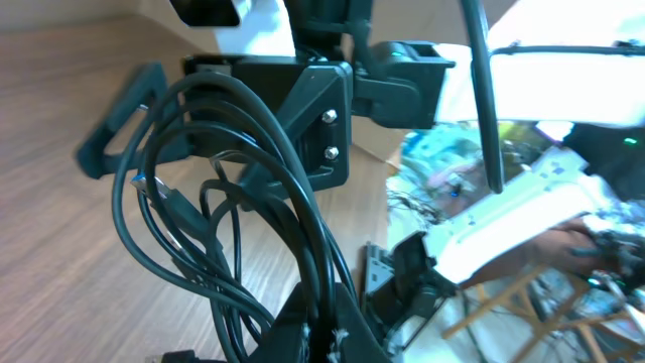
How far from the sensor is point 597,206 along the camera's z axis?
0.329 metres

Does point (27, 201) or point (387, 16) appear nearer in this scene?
point (27, 201)

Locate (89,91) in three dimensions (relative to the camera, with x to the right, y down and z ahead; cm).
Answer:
(-39.6, -15.4, 54.8)

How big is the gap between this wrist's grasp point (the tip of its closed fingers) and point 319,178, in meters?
0.085

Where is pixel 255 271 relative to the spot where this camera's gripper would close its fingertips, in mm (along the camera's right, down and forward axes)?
(-96, 94, 371)

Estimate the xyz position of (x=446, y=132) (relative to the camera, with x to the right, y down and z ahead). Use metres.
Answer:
(0.895, -0.360, 2.360)

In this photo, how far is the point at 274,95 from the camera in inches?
7.32

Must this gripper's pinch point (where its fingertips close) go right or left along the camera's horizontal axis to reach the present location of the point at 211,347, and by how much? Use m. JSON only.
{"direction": "left", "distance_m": 0.125}

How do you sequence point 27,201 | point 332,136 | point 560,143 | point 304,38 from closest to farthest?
point 332,136 < point 304,38 < point 560,143 < point 27,201

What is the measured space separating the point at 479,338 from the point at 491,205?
1.909 metres

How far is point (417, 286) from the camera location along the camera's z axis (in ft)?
1.359

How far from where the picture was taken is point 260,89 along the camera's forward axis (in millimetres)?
187

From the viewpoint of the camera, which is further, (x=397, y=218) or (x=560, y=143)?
(x=397, y=218)

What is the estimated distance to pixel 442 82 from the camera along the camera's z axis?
251 mm

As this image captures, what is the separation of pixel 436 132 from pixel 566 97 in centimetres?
222.4

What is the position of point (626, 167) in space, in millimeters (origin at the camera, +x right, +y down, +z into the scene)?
(278, -13, 297)

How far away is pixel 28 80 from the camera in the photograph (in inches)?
19.65

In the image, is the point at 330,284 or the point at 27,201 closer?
the point at 330,284

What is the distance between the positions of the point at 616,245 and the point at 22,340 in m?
1.623

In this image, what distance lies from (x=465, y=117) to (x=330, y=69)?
0.165 metres

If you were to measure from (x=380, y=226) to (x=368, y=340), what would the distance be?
2.170 feet

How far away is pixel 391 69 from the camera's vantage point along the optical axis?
0.247 meters

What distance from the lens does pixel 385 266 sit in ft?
1.878

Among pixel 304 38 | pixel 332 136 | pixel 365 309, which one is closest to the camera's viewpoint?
pixel 332 136

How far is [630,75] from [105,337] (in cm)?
52.8

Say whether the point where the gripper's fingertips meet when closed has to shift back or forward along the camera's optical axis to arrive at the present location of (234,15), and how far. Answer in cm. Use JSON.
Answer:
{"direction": "forward", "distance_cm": 8.3}

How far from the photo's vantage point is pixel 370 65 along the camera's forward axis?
0.247m
